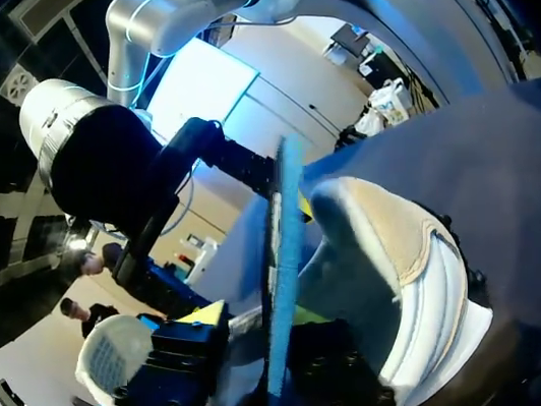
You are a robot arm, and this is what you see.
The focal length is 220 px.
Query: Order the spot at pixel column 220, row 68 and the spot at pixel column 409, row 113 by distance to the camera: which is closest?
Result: The spot at pixel column 220, row 68
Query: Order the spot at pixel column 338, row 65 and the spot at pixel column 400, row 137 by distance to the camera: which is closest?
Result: The spot at pixel column 400, row 137
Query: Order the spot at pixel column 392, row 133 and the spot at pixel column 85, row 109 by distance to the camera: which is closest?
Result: The spot at pixel column 85, row 109
